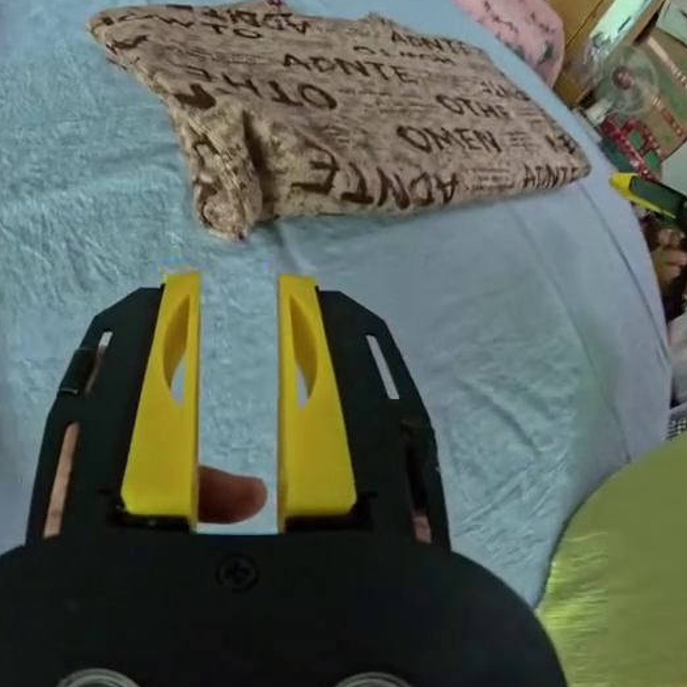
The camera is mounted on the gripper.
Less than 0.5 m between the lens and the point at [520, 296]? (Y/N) Y
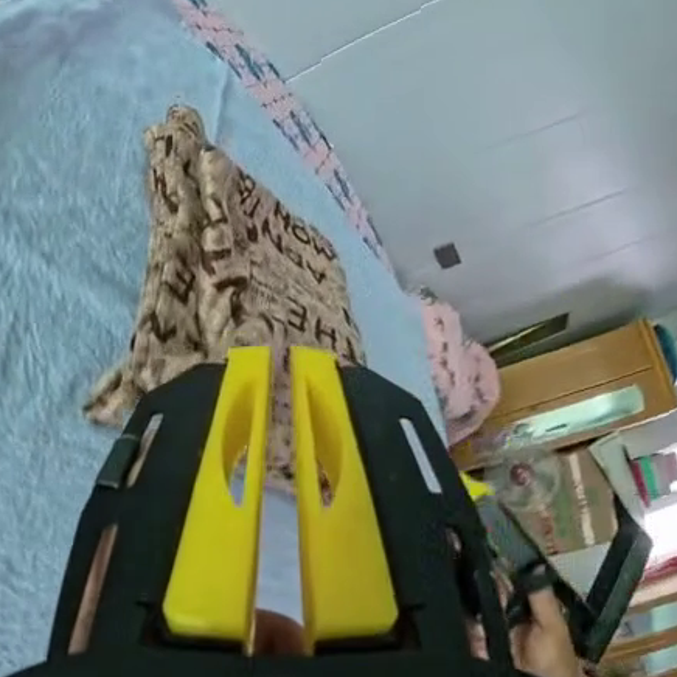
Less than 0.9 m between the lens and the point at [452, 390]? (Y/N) N
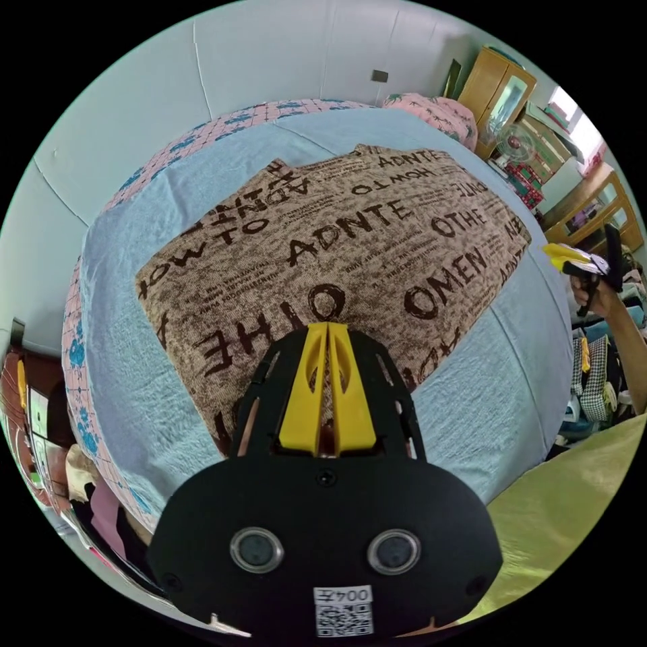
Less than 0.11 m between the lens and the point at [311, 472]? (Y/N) Y
